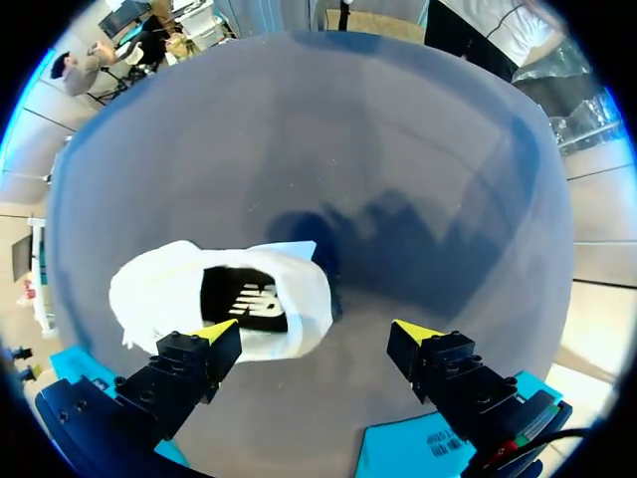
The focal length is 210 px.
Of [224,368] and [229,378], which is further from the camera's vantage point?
[229,378]

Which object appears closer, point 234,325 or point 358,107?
point 234,325

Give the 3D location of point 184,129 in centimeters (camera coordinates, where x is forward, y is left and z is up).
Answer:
(22.2, 18.6, 16.1)

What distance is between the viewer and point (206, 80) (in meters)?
0.222

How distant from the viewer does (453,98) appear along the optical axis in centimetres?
21.6

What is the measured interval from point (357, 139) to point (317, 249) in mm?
134

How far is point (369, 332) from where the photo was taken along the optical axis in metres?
0.217

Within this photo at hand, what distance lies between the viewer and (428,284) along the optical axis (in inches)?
8.51

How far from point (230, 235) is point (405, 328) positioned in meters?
0.196

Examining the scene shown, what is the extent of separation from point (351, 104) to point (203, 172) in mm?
202

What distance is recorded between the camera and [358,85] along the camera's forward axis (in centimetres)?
21.8

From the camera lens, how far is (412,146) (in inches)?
8.55

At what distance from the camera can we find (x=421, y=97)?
0.217 meters

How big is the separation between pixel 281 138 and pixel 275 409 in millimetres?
349

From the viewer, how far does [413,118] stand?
0.217m

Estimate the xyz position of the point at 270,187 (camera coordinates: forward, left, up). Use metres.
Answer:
(0.220, 0.050, 0.061)

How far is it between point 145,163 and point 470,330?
0.527 meters

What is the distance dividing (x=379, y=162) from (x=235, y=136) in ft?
0.574

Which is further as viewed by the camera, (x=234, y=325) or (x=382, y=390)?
(x=382, y=390)

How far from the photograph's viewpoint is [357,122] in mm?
218

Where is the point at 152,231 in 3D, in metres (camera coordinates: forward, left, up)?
(0.223, 0.222, 0.017)
